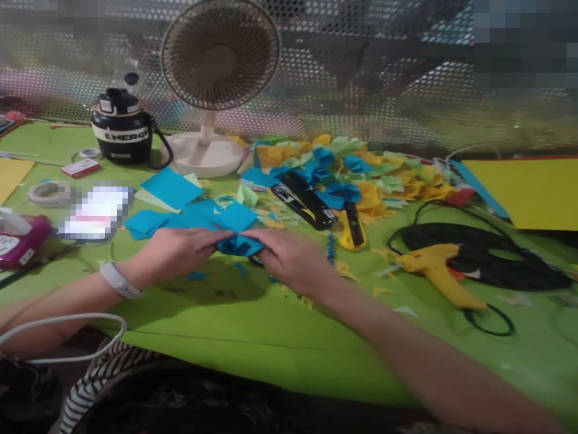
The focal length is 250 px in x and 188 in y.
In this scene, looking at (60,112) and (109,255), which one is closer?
(109,255)

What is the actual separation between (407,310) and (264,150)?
0.467m

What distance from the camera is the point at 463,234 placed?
0.579 metres

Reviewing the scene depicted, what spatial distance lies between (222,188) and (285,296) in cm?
28.4

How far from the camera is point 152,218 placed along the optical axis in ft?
1.200

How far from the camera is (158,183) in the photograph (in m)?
0.423

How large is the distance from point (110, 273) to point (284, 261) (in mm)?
191

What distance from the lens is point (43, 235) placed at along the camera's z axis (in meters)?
0.256

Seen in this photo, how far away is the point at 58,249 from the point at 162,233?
0.184 m

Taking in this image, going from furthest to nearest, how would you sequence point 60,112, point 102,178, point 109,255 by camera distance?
point 60,112
point 102,178
point 109,255

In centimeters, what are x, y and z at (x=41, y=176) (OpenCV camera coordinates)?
(-46.9, -10.8, 34.7)

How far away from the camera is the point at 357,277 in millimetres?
425

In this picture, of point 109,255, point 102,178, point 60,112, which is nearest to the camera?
point 109,255

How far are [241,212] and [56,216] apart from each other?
1.020ft

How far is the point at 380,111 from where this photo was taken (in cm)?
96.5

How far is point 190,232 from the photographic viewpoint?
254 millimetres

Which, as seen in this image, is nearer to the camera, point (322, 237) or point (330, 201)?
point (322, 237)

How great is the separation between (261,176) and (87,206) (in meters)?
0.358

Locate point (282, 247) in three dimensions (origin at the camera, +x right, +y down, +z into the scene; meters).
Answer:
(-0.007, 0.044, 0.288)

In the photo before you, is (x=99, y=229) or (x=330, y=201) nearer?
(x=99, y=229)

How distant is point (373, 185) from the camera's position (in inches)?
23.12

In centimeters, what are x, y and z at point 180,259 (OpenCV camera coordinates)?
(-10.7, 6.0, 24.0)

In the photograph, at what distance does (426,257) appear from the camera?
18.53 inches
